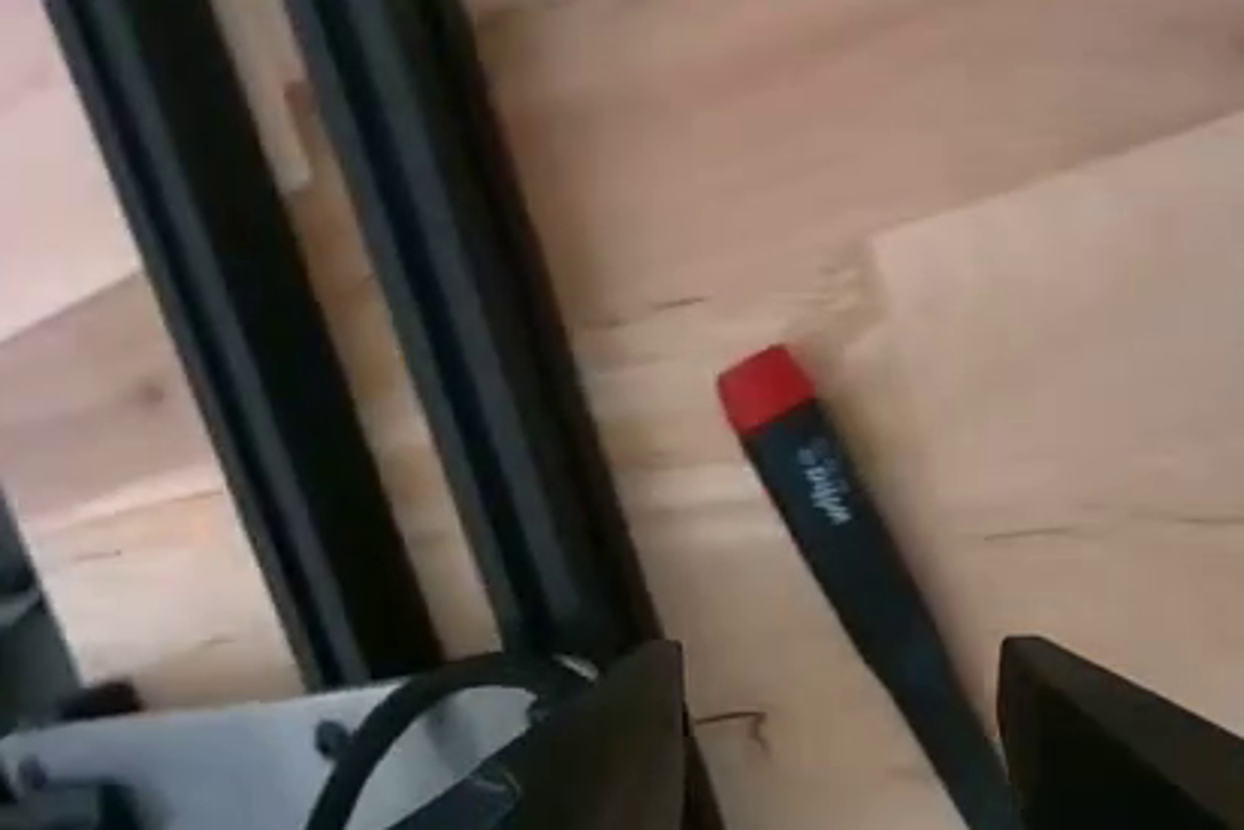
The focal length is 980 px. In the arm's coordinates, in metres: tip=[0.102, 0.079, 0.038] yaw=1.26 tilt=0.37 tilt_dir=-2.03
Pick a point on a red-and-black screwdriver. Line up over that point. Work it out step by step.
Red-and-black screwdriver: pixel (871, 629)
Spot straight below the gripper: (931, 552)
Offset right in the image ≈ -0.008 m
Offset up in the image ≈ -0.012 m
Image right, in the arm's axes = (cos(yaw), sin(yaw)) = (cos(1.26), sin(1.26)) = (0.306, 0.952)
Image up, in the arm's axes = (-sin(yaw), cos(yaw)) = (-0.952, 0.306)
Move = offset right · image right + offset up · image up = -0.008 · (0.306, 0.952) + (-0.012) · (-0.952, 0.306) = (0.009, -0.011) m
Target = tip + move = (0.102, 0.079) + (0.009, -0.011) = (0.111, 0.068) m
Length of the move = √(0.009² + (-0.011)²) = 0.014 m
Lined up to begin with (within 0.02 m)? 0.014 < 0.02, so yes
